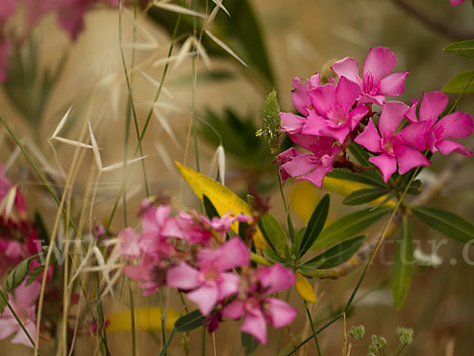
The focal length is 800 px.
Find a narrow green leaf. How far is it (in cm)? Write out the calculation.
Location: (402, 265)
Opposite edges: (397, 309), (406, 217)
Size in pixels = sqrt((406 - 397)^2 + (309 - 217)^2) = 92 px
Physical size: about 6.2 cm
Distance from the camera = focal length * physical size / size in pixels = 800 * 6.2 / 92 = 53.9 cm
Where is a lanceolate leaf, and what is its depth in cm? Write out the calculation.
Location: (219, 197)
Opposite edges: (177, 162), (265, 243)
Size in pixels = sqrt((265 - 177)^2 + (243 - 162)^2) = 120 px
Physical size: about 7.4 cm
Distance from the camera = focal length * physical size / size in pixels = 800 * 7.4 / 120 = 49.3 cm
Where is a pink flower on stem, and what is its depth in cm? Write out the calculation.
Location: (211, 274)
Opposite edges: (184, 290), (248, 249)
Size in pixels = sqrt((248 - 184)^2 + (290 - 249)^2) = 76 px
Physical size: about 4.0 cm
Distance from the camera = focal length * physical size / size in pixels = 800 * 4.0 / 76 = 42.1 cm
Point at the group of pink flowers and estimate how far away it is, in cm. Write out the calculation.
Location: (359, 124)
Opposite edges: (283, 124), (470, 117)
Size in pixels = sqrt((470 - 283)^2 + (124 - 117)^2) = 187 px
Physical size: about 11.0 cm
Distance from the camera = focal length * physical size / size in pixels = 800 * 11.0 / 187 = 47.1 cm
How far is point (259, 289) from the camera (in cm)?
42.0
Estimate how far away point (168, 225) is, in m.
0.439
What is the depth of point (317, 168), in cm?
46.8
